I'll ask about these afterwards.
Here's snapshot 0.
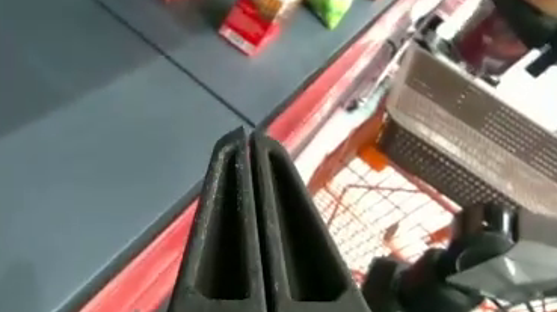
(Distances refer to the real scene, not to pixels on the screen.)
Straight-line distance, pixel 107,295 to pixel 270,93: 30.8 centimetres.
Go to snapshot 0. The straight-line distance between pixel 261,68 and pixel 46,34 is 23.8 centimetres.
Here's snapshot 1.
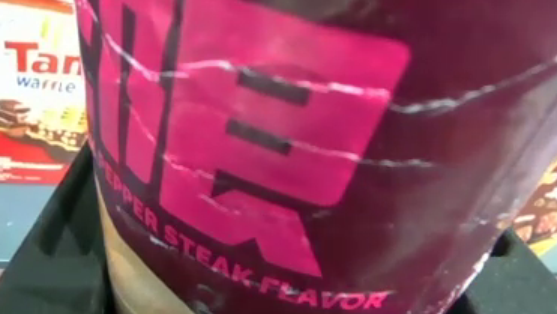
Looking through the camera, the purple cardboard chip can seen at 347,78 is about 4.4 centimetres away.
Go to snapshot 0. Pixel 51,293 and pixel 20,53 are 22.4 centimetres apart.
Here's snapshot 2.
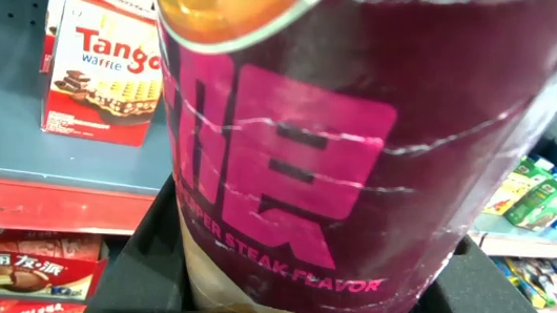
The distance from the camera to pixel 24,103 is 31.6 centimetres.
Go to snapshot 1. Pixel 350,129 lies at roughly 4.7 centimetres from the camera.
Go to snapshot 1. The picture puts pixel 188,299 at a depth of 6.9 centimetres.
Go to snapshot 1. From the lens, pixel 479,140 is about 4.9 centimetres away.
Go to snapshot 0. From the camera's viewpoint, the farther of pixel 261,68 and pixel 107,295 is pixel 261,68.
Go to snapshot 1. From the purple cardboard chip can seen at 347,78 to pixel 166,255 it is 3.6 centimetres.
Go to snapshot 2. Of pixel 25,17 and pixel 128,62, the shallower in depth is pixel 128,62.
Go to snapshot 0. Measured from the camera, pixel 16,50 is 39.3 centimetres away.
